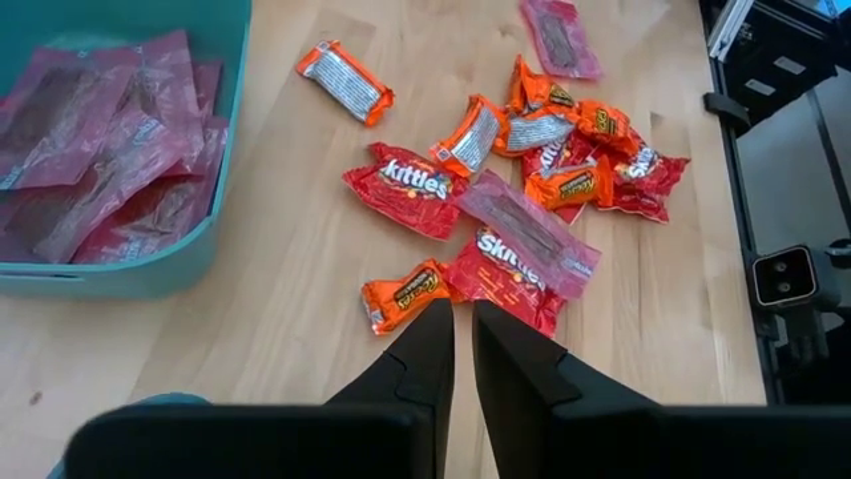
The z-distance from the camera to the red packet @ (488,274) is 11 inches.
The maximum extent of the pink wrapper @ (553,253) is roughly 4 inches.
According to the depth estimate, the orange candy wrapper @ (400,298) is 10 inches from the camera.
